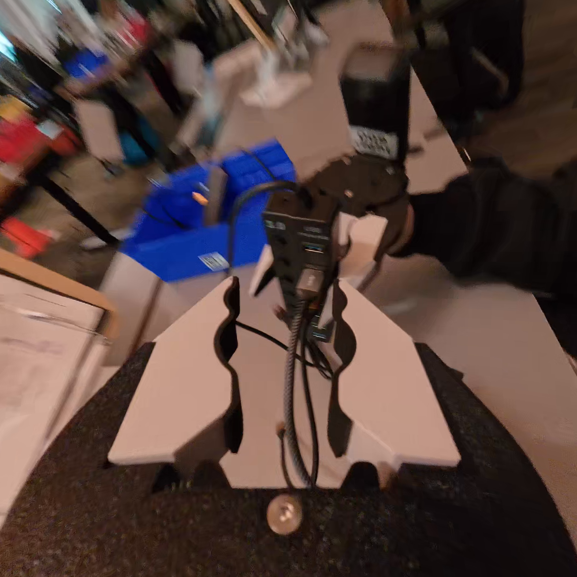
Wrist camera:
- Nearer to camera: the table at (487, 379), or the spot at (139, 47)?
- The nearer one is the table at (487, 379).
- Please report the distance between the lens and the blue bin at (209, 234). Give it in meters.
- The depth is 0.476m.
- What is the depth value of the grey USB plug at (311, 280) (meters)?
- Around 0.200m.
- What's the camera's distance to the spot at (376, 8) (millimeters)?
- The spot at (376, 8) sits about 1187mm away.
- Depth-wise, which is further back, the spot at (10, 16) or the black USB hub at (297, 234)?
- The spot at (10, 16) sits farther back.
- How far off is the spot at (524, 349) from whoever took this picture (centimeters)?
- Close to 30.6cm.
